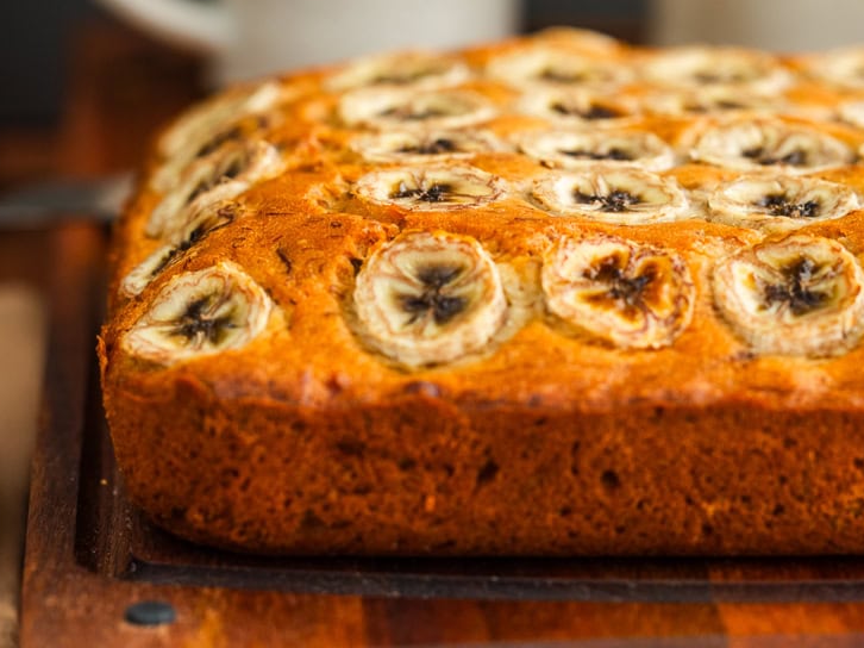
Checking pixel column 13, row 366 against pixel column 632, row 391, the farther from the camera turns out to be pixel column 13, row 366.
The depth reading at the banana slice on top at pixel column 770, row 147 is 45.1 cm.
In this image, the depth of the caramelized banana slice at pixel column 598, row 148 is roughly 45.0 cm.
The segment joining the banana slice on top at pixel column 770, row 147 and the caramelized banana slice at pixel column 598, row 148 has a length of 3.3 cm.
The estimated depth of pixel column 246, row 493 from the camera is 39.8 cm.
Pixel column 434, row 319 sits 40.2 cm from the camera.
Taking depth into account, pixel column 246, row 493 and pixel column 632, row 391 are 6.6 cm apart.
